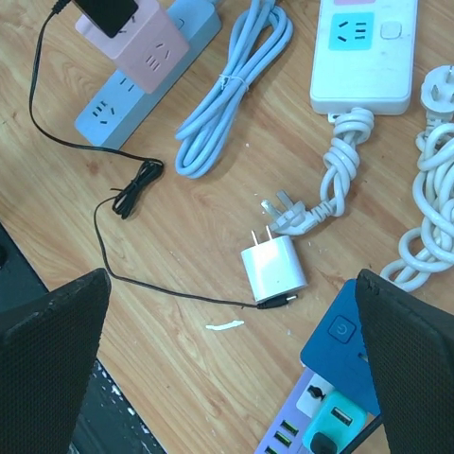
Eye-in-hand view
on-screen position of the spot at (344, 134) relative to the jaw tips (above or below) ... above
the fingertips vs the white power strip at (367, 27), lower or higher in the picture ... lower
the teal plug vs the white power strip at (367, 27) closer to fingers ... the teal plug
